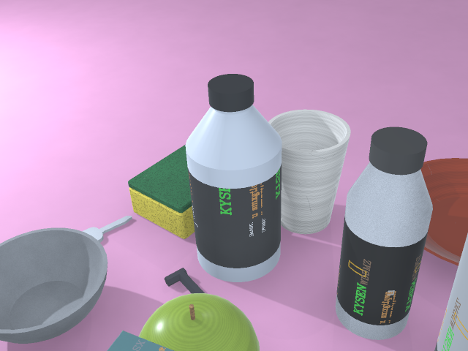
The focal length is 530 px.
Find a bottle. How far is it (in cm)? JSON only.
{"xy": [235, 183], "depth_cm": 34.8}
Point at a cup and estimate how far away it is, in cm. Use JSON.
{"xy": [310, 168], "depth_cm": 39.4}
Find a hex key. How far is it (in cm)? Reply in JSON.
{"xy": [184, 280], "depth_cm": 39.6}
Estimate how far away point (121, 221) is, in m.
0.461
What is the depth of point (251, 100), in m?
0.342
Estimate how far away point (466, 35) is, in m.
0.790
